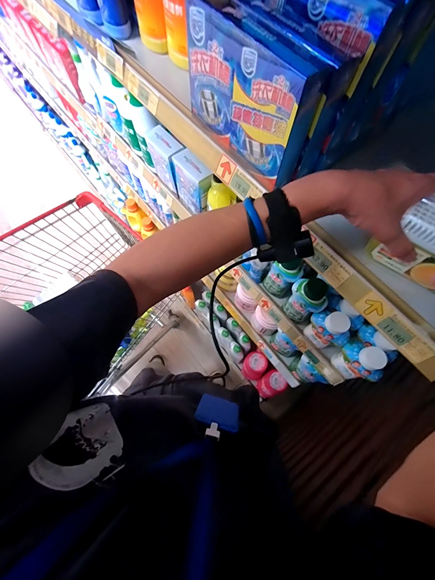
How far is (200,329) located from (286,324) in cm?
82.0

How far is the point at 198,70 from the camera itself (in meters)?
0.397

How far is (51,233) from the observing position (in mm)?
857

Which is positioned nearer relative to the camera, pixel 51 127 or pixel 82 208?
pixel 82 208

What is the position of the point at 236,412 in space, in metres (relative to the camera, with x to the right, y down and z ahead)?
(0.033, 0.211, 0.453)

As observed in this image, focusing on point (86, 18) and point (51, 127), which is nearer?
point (86, 18)

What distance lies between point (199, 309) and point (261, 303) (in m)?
0.521

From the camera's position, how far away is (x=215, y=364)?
4.695 ft

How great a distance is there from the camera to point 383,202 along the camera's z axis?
281mm

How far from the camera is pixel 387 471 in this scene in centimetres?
33.6

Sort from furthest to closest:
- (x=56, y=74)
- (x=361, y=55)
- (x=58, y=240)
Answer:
(x=56, y=74) > (x=58, y=240) > (x=361, y=55)

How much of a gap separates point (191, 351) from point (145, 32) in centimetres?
125.2

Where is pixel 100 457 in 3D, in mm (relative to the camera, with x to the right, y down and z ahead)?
(-105, 150, 235)

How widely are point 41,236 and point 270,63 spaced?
2.715ft

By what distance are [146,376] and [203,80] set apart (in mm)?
549

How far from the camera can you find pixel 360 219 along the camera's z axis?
292 mm

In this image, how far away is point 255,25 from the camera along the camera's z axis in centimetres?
30.6

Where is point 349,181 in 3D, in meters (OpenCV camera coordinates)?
(0.137, -0.112, 0.273)

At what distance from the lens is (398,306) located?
1.165 feet

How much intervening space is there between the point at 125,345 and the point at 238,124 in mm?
763

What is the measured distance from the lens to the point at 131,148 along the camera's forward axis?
85.7 centimetres

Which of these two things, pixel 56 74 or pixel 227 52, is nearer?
pixel 227 52

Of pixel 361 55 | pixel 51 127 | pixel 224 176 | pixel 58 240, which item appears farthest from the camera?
pixel 51 127
